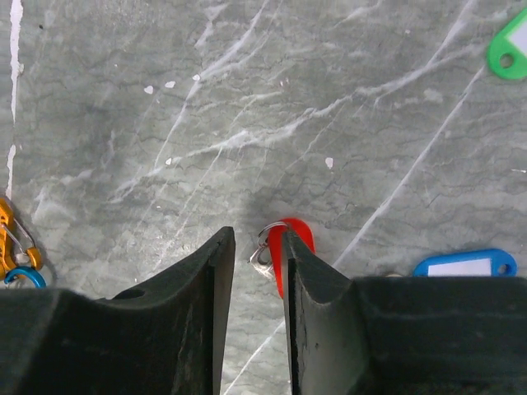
If you stood in front of the camera, facing it, which way, right or left, would you turn your head to look straight at the blue carabiner @ (x=22, y=271)? Answer: Right
Would a block dropped immediately to the image-left of the red tag @ (x=295, y=224) crowd the space between the red tag @ (x=295, y=224) and the green key @ (x=507, y=48)? Answer: No
If the blue carabiner @ (x=22, y=271)'s image x-coordinate (increasing rightward) were mistakenly reported using the green key @ (x=507, y=48)'s, would the value be too small or too large? Answer: Too large
